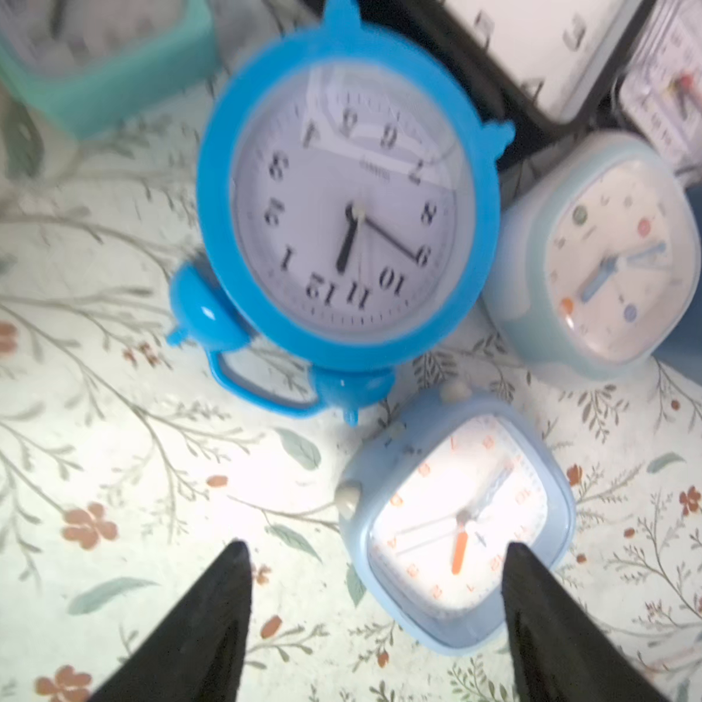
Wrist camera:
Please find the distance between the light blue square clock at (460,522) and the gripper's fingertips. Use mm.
95 mm
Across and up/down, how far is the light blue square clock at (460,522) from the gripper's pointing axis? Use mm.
right by 36 mm; down by 60 mm
